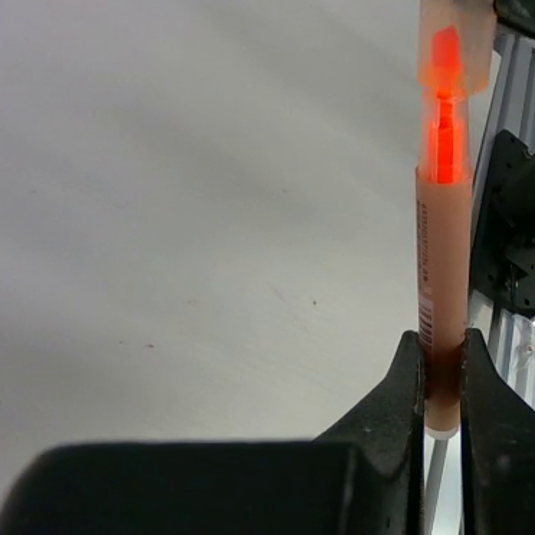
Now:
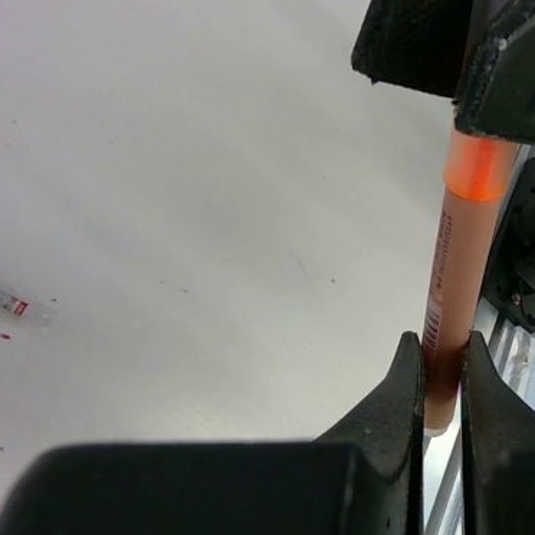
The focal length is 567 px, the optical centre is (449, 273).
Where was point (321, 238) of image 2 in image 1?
[293, 257]
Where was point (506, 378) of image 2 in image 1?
[512, 372]
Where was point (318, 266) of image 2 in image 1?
[295, 290]
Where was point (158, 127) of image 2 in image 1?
[88, 164]
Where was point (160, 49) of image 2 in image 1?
[74, 74]
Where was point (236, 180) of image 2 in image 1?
[188, 210]
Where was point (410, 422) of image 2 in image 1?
on the gripper
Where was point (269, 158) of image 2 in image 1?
[221, 179]
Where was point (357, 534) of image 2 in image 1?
on the gripper
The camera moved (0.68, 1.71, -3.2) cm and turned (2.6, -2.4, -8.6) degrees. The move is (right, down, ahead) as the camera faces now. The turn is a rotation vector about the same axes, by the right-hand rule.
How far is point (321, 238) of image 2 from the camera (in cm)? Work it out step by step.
Same point in image 1: (293, 257)
Lens distortion: small
With the camera's turn undone = (293, 257) rotated by (-2.6, 2.4, 8.6) degrees = (321, 262)
Parallax in y = 262 − 238 = 24 px
Pixels from centre = 262 − 273 = -11 px
Depth = (focal length × move down − pixels from centre × move ahead) / parallax = (567 × 1.71 − (-11) × (-3.2)) / 24 = (969.57 − 35.2) / 24 = 934.37 / 24 = 38.9 cm
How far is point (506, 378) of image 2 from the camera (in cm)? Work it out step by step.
Same point in image 1: (512, 372)
Lens distortion: small
With the camera's turn undone = (512, 372) rotated by (-2.6, 2.4, 8.6) degrees = (519, 409)
Parallax in y = 409 − 378 = 31 px
Pixels from centre = 409 − 273 = 136 px
Depth = (focal length × move down − pixels from centre × move ahead) / parallax = (567 × 1.71 − 136 × (-3.2)) / 31 = (969.57 − (-435.2)) / 31 = 1404.77 / 31 = 45.3 cm
